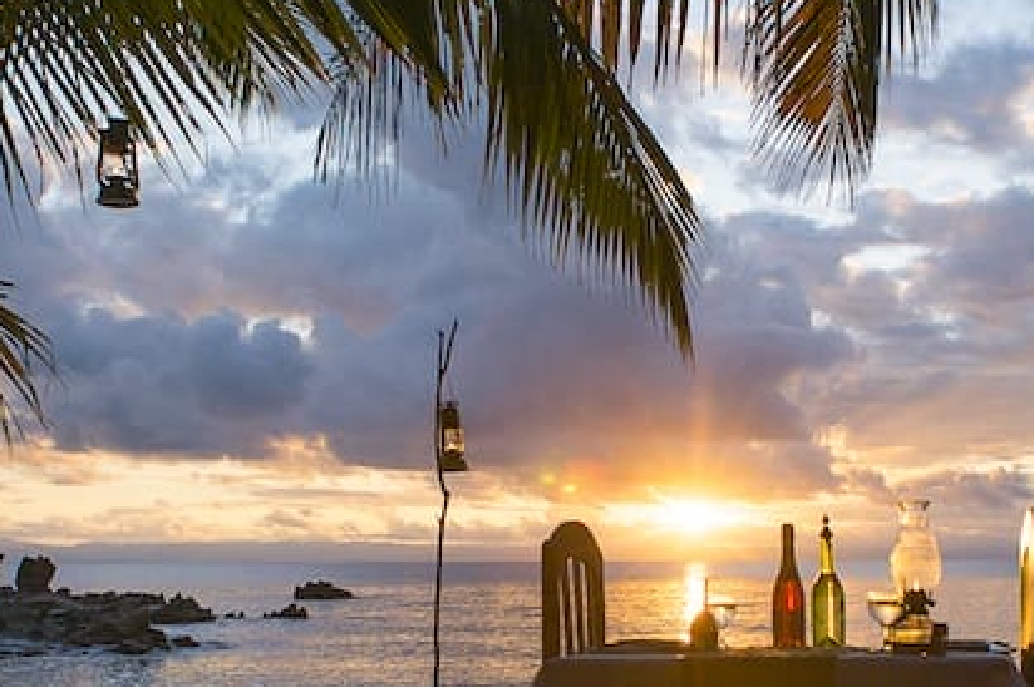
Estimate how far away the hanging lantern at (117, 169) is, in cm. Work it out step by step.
Opposite edges: (117, 117), (117, 210)
True span ≈ 33.0 cm
Apparent span = 210 − 117 = 93 px
Focal length ≈ 1340 px
Depth = focal length × true span / apparent span = 1340 × 33.0 / 93 = 475.5 cm
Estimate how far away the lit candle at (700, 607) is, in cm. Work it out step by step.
Opposite edges: (701, 564), (701, 651)
True span ≈ 22.3 cm
Apparent span = 651 − 564 = 87 px
Depth = focal length × true span / apparent span = 1340 × 22.3 / 87 = 343.5 cm
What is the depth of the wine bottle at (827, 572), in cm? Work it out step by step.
Opposite edges: (825, 513), (825, 648)
True span ≈ 37.3 cm
Apparent span = 648 − 513 = 135 px
Depth = focal length × true span / apparent span = 1340 × 37.3 / 135 = 370.2 cm
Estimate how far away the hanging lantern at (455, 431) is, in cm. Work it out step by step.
Opposite edges: (445, 399), (456, 473)
True span ≈ 31.8 cm
Apparent span = √((456 − 445)² + (473 − 399)²) = 75 px
Depth = focal length × true span / apparent span = 1340 × 31.8 / 75 = 568.2 cm
